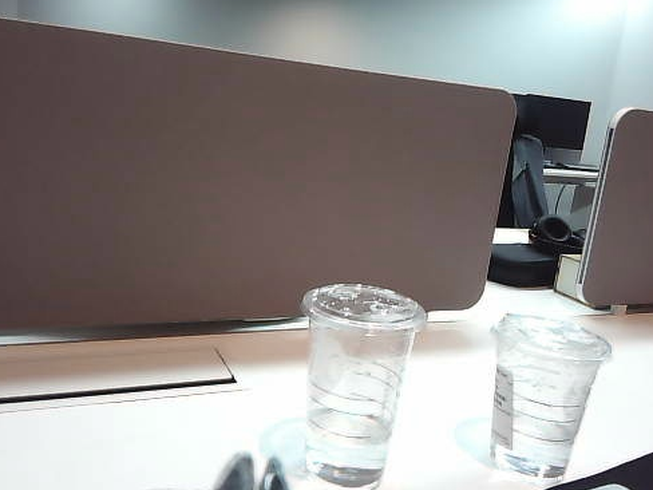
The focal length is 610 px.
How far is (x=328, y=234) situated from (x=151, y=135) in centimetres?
25.1

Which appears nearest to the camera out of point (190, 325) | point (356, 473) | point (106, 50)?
point (356, 473)

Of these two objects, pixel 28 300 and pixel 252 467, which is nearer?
pixel 252 467

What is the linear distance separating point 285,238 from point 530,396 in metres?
0.36

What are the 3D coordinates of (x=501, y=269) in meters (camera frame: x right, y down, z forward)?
(0.336, 0.048, 1.176)

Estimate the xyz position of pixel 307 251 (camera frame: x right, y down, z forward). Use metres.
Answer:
(-0.025, 0.008, 0.776)

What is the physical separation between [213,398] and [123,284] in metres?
0.19

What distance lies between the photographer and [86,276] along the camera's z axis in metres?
0.68

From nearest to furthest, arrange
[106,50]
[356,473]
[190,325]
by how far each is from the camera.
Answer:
1. [356,473]
2. [106,50]
3. [190,325]

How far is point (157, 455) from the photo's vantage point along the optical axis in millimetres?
498

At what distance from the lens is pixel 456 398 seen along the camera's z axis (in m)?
0.67

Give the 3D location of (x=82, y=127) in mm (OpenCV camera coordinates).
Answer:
(-256, -123, 633)

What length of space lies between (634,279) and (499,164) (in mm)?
373

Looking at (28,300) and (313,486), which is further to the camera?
(28,300)

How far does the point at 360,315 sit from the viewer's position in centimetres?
45.0

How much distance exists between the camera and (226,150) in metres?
0.70

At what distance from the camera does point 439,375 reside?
718 mm

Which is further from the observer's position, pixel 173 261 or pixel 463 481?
pixel 173 261

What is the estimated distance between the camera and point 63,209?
649mm

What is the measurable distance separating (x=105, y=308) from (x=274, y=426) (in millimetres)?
265

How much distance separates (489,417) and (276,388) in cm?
22.1

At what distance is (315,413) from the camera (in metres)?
0.47

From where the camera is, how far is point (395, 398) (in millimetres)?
471
